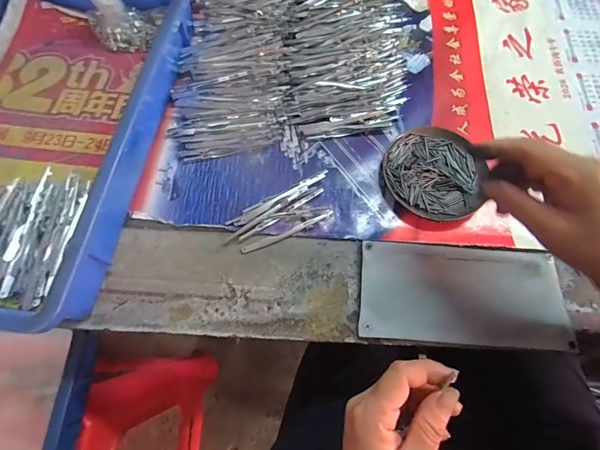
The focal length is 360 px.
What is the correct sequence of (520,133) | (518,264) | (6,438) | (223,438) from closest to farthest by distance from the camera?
(518,264)
(520,133)
(6,438)
(223,438)

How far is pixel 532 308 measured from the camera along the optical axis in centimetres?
34.8

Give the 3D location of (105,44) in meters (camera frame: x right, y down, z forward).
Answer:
(-0.260, -0.245, 0.475)

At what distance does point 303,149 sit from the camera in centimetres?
42.6

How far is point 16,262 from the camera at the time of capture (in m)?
0.36

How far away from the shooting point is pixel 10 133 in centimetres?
44.3

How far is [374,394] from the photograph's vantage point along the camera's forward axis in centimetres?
25.9

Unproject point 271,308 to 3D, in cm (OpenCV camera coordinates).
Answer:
(-2.7, 8.0, 36.3)

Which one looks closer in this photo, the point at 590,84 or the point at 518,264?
the point at 518,264

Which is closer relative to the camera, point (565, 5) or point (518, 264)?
point (518, 264)

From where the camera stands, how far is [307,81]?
44.7cm

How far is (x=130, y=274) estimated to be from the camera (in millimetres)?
379

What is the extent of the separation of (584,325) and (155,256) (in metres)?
0.43

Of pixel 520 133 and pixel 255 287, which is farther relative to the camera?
pixel 520 133

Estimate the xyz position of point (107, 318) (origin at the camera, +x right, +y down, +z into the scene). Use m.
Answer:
(-0.185, 0.089, 0.367)

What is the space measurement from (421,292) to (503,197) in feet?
0.42

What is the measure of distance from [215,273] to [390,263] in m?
0.18

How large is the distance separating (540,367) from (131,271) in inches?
17.62

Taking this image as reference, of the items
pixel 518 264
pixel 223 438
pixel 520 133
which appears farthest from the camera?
pixel 223 438

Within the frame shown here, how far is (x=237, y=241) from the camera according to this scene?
38.7 centimetres

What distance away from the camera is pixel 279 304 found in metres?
0.36

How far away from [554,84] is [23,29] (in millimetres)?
728

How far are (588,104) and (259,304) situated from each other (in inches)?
19.28
